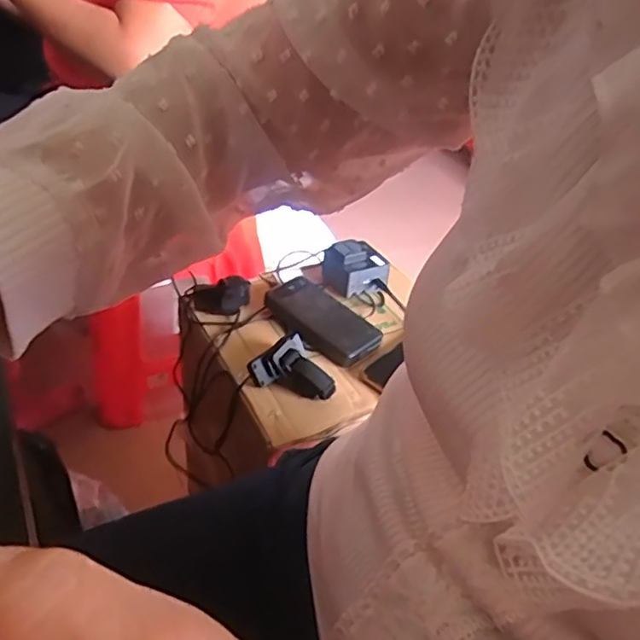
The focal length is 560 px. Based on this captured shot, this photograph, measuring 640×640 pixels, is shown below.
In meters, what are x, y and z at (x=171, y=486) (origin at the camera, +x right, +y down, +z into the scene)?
(-0.336, 0.376, 1.261)

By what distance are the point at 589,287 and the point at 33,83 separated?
142.1 centimetres

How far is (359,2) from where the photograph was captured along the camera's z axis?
0.793 feet

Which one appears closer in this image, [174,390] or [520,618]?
[520,618]

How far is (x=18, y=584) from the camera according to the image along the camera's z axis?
0.387 ft

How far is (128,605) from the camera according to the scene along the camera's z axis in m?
0.119

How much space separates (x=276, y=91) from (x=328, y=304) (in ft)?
1.608

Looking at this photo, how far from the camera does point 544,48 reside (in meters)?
0.216

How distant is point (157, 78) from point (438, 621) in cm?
28.4

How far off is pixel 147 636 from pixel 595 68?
20.2 centimetres

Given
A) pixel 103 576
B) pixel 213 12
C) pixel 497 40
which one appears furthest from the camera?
pixel 213 12

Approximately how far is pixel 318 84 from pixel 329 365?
1.474 feet

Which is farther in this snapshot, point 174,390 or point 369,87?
point 174,390

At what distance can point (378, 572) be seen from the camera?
278 millimetres

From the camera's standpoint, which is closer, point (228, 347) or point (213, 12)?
point (228, 347)

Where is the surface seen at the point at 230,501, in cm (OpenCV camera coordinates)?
(-7.2, 14.6, 45.1)

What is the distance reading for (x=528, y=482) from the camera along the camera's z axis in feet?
0.595

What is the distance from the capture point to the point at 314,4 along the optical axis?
0.822ft

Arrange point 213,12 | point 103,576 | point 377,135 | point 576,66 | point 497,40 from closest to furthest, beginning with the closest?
point 103,576 < point 576,66 < point 497,40 < point 377,135 < point 213,12

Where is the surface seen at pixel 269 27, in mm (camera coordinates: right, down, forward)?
(-24, -138, 263)

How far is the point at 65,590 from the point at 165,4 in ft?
2.609

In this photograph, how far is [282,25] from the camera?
0.848 ft

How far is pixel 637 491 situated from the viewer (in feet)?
0.577
